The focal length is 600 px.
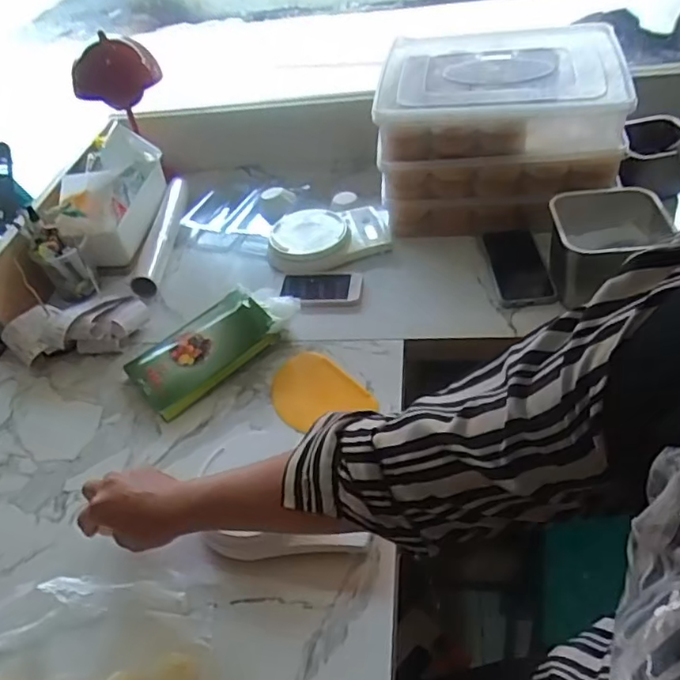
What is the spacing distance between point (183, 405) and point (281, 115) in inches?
23.83

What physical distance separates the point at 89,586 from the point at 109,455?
188mm

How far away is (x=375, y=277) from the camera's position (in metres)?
0.922

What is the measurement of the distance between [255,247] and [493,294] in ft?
1.286

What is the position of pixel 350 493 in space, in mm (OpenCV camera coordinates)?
(8, 108, 422)

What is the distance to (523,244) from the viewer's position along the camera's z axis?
3.110 ft

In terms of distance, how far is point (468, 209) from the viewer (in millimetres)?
922

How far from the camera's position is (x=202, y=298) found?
93.4cm

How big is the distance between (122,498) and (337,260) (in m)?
0.499

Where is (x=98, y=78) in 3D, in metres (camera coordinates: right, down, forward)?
(-0.405, -0.438, 1.002)

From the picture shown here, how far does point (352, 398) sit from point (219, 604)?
0.907 feet

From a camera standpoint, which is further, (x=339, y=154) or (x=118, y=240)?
(x=339, y=154)

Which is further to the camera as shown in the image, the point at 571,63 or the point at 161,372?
the point at 571,63

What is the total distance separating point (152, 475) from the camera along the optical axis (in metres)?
0.591

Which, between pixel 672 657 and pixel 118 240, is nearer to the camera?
pixel 672 657

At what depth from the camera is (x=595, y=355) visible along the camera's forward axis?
259 millimetres

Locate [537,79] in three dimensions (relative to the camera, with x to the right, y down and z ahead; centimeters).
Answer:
(28.5, -37.6, 86.4)

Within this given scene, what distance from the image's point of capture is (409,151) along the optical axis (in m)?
0.881

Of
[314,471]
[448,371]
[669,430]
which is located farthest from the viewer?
[448,371]

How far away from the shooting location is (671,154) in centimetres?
88.2

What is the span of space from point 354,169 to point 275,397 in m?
0.606

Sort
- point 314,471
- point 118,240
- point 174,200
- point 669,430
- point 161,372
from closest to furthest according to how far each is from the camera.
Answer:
point 669,430 < point 314,471 < point 161,372 < point 118,240 < point 174,200

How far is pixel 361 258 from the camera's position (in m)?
0.939
